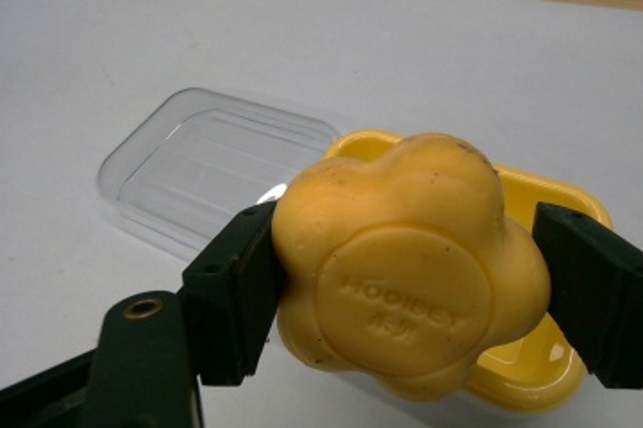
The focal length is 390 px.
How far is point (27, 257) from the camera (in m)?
0.221
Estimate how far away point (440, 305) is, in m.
0.074
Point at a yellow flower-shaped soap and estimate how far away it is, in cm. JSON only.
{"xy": [415, 289], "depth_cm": 7.3}
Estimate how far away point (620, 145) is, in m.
0.217
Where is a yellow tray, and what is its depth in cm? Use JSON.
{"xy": [526, 378], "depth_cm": 13.2}
